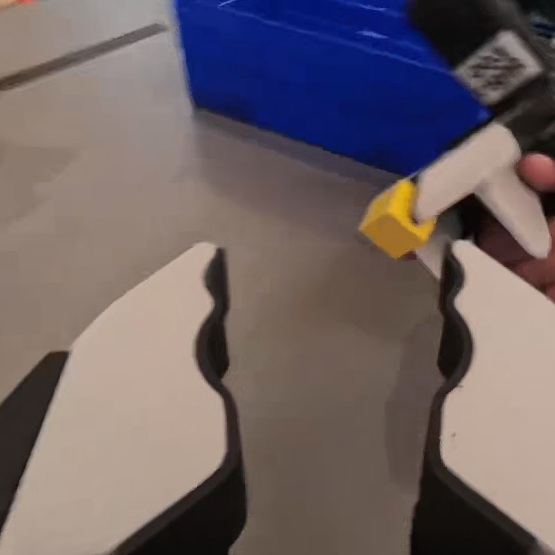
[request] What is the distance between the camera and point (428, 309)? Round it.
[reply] 34cm
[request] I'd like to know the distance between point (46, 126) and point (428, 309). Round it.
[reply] 36cm
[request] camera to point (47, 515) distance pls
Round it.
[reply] 7cm
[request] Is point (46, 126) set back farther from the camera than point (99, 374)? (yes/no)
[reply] Yes
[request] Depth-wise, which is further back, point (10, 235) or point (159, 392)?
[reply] Point (10, 235)
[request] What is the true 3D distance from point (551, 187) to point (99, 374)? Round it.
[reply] 21cm
